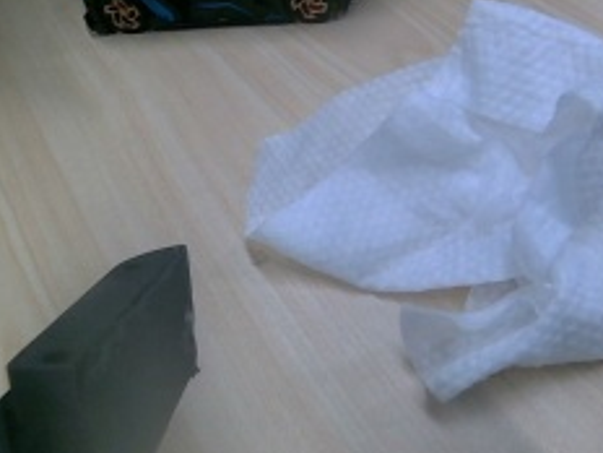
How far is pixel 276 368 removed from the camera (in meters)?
0.164

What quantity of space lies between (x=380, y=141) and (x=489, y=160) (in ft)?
0.112

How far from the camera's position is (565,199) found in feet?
0.463

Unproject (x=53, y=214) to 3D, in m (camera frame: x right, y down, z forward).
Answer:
(-0.092, -0.004, 0.221)

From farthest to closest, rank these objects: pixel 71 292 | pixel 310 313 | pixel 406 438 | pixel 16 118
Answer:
pixel 16 118 → pixel 71 292 → pixel 310 313 → pixel 406 438

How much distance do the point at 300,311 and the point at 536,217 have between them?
75 mm

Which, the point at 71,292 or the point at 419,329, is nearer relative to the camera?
the point at 419,329

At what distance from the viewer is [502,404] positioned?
144 mm

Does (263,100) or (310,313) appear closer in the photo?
(310,313)

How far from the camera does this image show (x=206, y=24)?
0.900 ft

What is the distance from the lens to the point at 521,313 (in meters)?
0.142

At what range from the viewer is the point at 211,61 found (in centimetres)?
26.0

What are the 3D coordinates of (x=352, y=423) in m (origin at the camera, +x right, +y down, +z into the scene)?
(0.014, 0.053, 0.150)

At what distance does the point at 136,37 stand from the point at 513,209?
207 millimetres

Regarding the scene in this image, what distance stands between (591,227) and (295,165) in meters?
0.097

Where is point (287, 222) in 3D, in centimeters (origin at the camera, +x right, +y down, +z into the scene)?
(-0.4, -0.1, 17.8)

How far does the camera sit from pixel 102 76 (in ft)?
0.881

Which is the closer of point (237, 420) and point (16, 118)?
point (237, 420)

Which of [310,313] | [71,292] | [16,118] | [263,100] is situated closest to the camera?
[310,313]

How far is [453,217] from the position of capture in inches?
6.51

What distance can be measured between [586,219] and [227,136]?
137 mm

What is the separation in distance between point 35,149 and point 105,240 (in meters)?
0.067

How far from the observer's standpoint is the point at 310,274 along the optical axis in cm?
18.2
